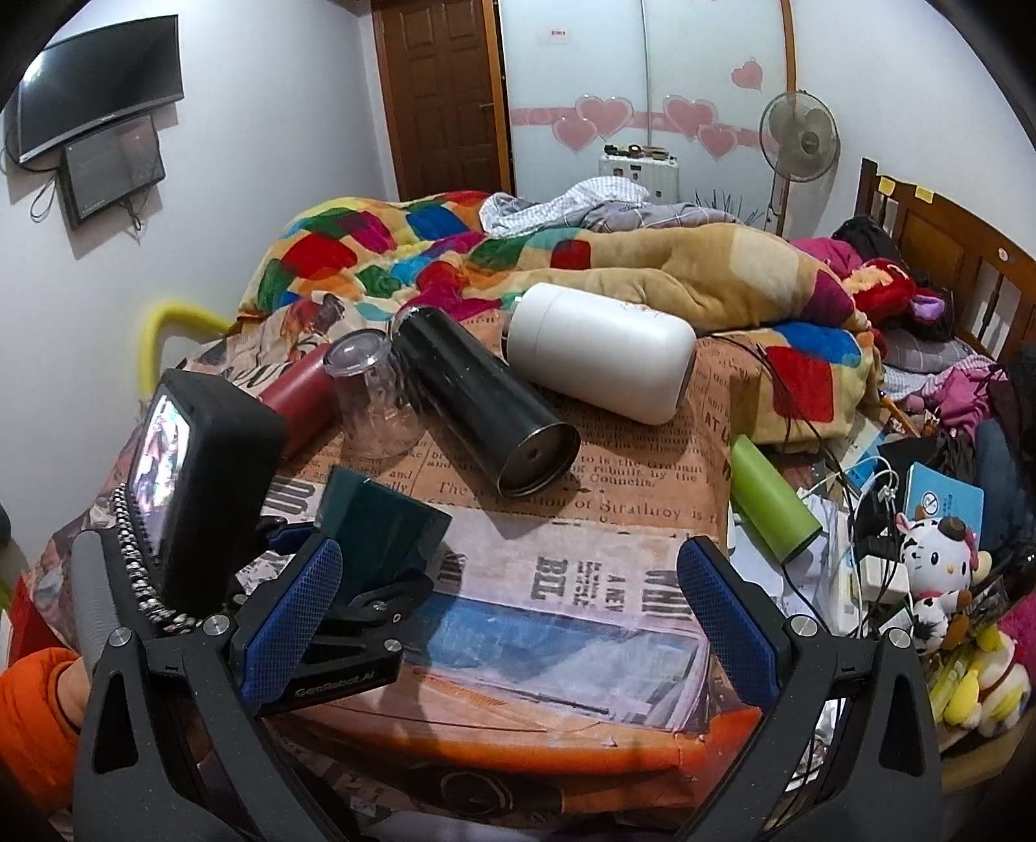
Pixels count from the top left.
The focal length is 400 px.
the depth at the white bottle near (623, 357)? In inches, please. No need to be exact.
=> about 10 inches
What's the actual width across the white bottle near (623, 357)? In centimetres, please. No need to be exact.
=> about 8 centimetres
